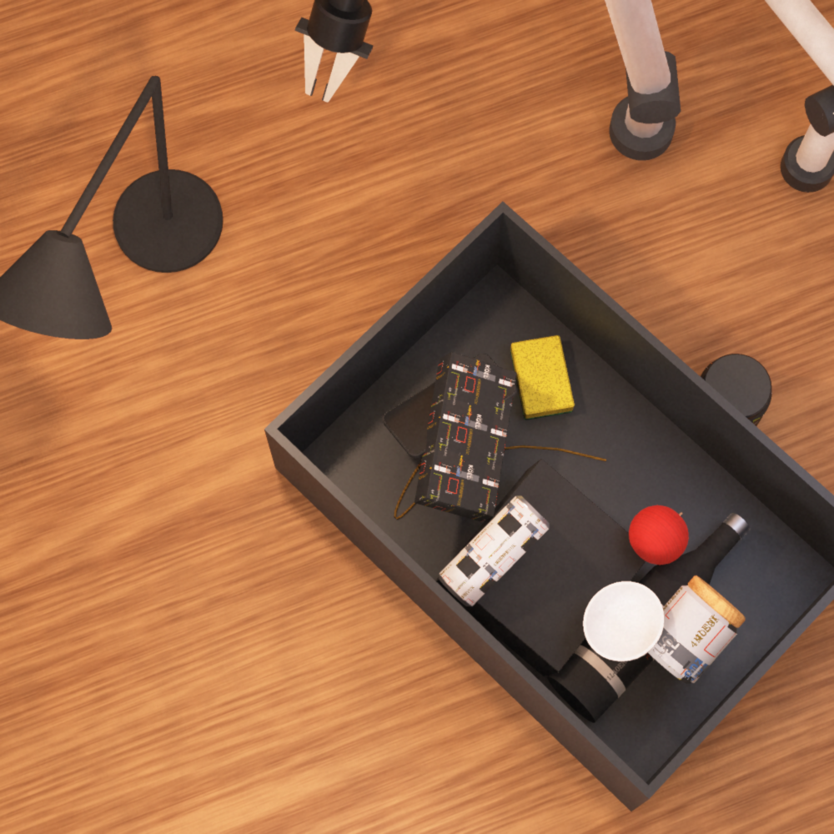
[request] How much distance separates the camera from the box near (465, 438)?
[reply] 2.11 m.
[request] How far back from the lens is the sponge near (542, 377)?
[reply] 2.24 m.
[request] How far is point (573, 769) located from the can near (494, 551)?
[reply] 0.30 m.
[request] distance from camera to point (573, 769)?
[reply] 2.12 m.
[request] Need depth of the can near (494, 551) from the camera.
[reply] 2.03 m.
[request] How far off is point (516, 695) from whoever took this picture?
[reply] 2.12 m.
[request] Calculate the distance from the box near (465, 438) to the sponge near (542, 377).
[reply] 0.18 m.
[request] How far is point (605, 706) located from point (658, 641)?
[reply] 0.12 m.
